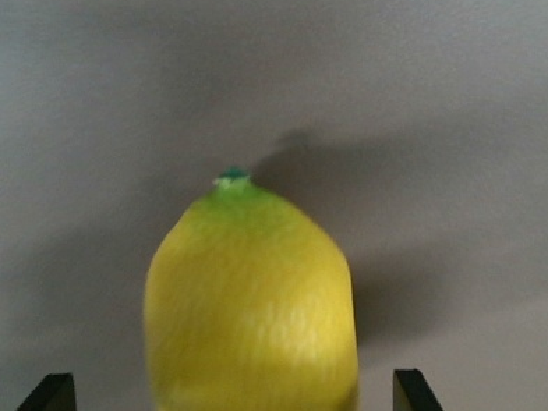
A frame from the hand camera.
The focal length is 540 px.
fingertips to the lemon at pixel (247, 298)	4.6 cm
